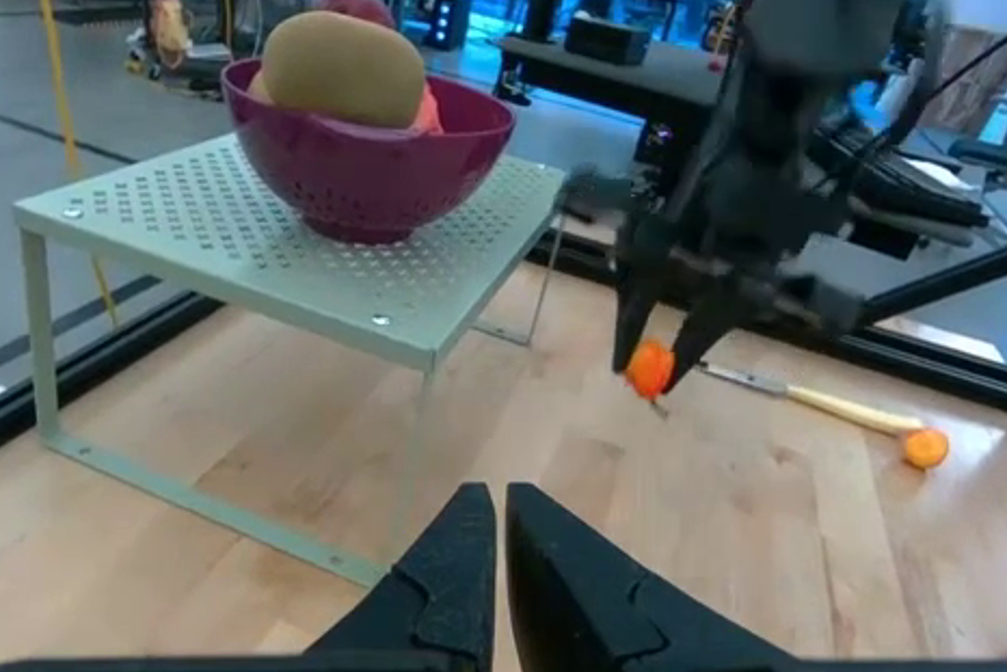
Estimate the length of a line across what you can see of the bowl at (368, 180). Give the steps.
Actual size: about 12.1 cm
Edge pixels: (240, 144), (489, 169)
Apparent size = sqrt((489 - 240)^2 + (169 - 144)^2) = 250 px
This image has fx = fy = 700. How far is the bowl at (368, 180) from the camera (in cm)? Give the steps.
Distance = focal length * actual size / apparent size = 700 * 12.1 / 250 = 33.9 cm
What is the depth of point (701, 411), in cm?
58.1
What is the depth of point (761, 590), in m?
0.423
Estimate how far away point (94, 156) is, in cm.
296.1
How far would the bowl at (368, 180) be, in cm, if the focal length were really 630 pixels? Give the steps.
Distance = focal length * actual size / apparent size = 630 * 12.1 / 250 = 30.5 cm
